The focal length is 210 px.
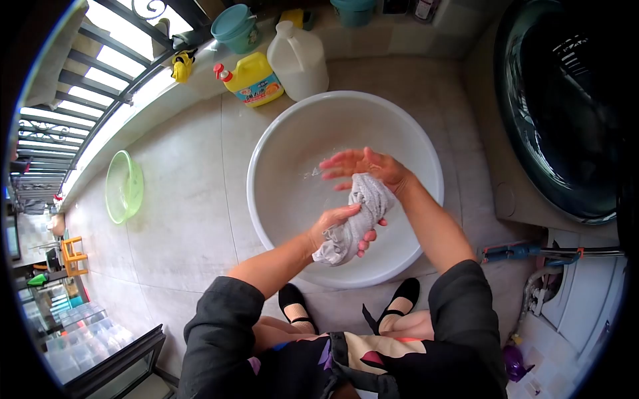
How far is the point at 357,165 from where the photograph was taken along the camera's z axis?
350 millimetres

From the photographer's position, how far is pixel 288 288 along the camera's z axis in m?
0.624

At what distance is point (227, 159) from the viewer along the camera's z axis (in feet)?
2.136

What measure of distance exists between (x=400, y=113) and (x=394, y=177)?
0.190m

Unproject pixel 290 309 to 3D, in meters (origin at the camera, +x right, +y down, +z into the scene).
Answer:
(-0.097, 0.335, 0.600)

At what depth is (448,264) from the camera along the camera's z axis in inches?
11.07

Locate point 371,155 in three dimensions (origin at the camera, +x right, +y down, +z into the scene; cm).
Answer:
(7.5, -7.5, 28.6)

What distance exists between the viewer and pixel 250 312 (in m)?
0.269

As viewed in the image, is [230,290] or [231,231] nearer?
[230,290]

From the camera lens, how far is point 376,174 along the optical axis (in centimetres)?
34.5

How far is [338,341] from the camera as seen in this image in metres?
0.262

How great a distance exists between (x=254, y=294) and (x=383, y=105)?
1.489 feet

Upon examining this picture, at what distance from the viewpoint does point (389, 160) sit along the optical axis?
0.300 meters

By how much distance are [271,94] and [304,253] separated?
0.519 m

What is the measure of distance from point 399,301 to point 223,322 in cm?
51.9

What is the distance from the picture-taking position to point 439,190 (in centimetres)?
40.4

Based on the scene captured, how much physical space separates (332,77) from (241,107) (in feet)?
1.128

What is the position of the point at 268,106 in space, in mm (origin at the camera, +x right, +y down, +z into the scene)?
(-183, -351, 642)

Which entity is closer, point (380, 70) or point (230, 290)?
point (230, 290)

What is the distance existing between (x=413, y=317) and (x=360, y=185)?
0.303 meters
